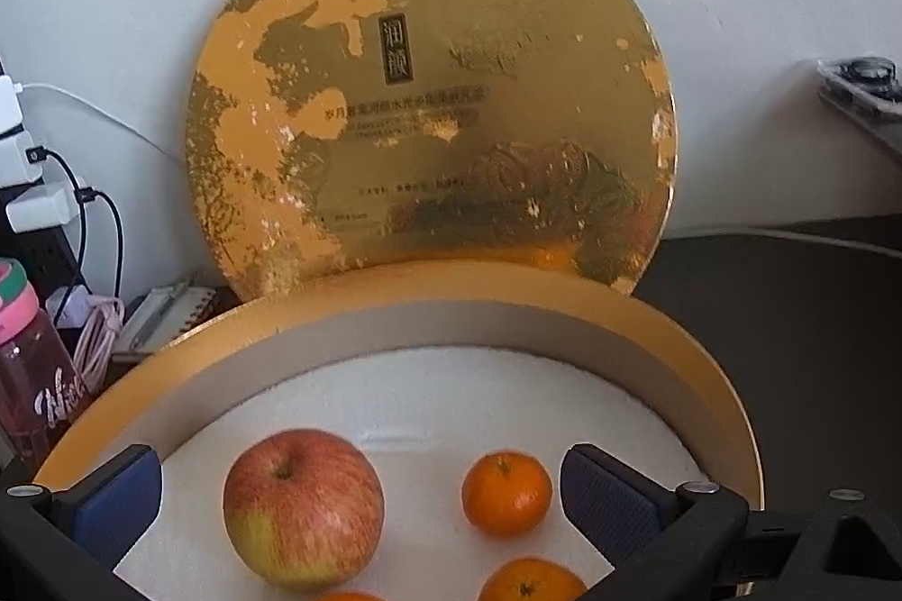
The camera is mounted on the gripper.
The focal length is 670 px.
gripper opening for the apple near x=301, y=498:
75 millimetres.
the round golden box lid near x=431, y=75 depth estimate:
432 millimetres.
